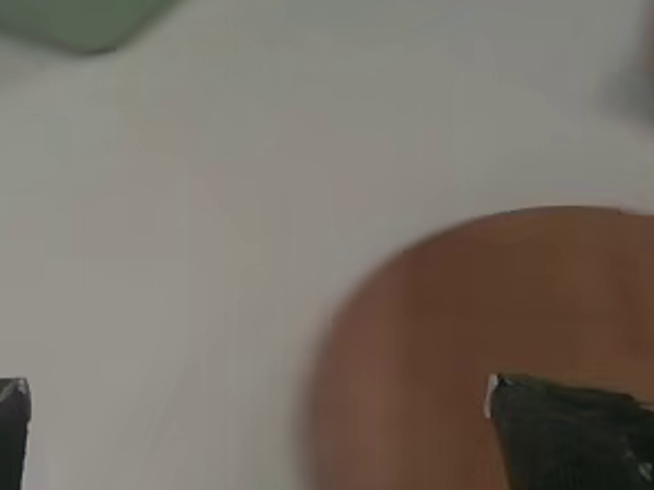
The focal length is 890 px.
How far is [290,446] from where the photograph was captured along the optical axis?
220 millimetres

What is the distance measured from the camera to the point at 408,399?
217 mm

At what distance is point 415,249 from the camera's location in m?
0.252

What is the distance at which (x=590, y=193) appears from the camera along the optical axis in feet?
0.915

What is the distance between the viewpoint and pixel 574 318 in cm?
23.4

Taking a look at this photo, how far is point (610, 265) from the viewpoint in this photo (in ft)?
0.809

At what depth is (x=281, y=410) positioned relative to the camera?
22.8 cm

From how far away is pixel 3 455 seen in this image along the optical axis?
8.6 cm
